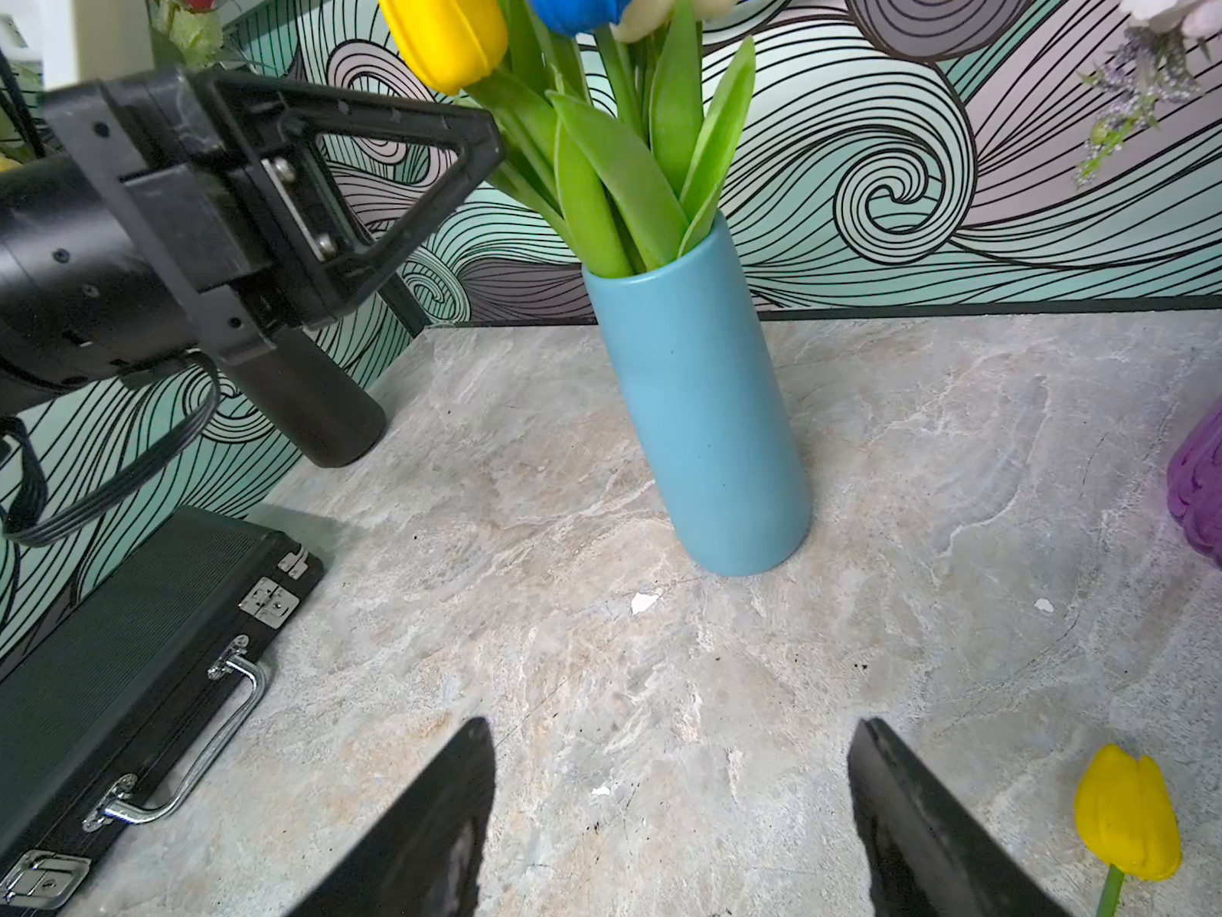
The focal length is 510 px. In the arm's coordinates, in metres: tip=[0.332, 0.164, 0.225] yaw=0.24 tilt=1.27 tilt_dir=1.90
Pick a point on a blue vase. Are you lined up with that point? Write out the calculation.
Blue vase: at (679, 320)
Spot straight below the gripper: (809, 915)
Gap right in the picture ≈ -0.001 m
Gap up in the picture ≈ 0.176 m
Picture right, in the arm's axes = (cos(yaw), sin(yaw)) = (cos(0.24), sin(0.24)) = (0.971, 0.238)
Picture up, in the arm's axes = (-sin(yaw), cos(yaw)) = (-0.238, 0.971)
Move = gap right · picture right + gap up · picture up = -0.001 · (0.971, 0.238) + 0.176 · (-0.238, 0.971) = (-0.043, 0.171) m
Goal = tip + move = (0.332, 0.164) + (-0.043, 0.171) = (0.289, 0.335) m
Length of the move = √((-0.043)² + 0.171²) = 0.176 m
Lined up (within 0.02 m)? 0.176 ≥ 0.02, so no
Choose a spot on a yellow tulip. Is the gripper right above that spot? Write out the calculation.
Yellow tulip: at (449, 36)
Spot straight below the gripper: (809, 915)
Gap right in the picture ≈ -0.040 m
Gap up in the picture ≈ 0.161 m
Picture right, in the arm's axes = (cos(yaw), sin(yaw)) = (cos(0.24), sin(0.24)) = (0.971, 0.238)
Picture up, in the arm's axes = (-sin(yaw), cos(yaw)) = (-0.238, 0.971)
Move = gap right · picture right + gap up · picture up = -0.040 · (0.971, 0.238) + 0.161 · (-0.238, 0.971) = (-0.077, 0.147) m
Goal = tip + move = (0.332, 0.164) + (-0.077, 0.147) = (0.255, 0.311) m
Length of the move = √((-0.077)² + 0.147²) = 0.166 m
Lined up (within 0.02 m)? 0.166 ≥ 0.02, so no
